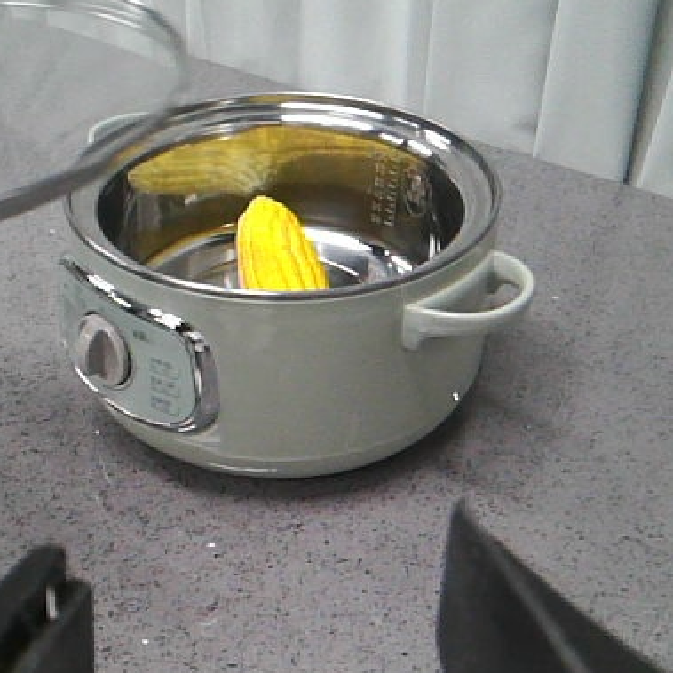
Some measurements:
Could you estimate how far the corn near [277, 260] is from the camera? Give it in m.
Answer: Approximately 0.495 meters
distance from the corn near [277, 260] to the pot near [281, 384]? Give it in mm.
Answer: Approximately 104 millimeters
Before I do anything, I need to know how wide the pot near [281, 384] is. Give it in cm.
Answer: Approximately 23.5 centimeters
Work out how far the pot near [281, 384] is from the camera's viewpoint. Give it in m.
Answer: Approximately 0.416 meters
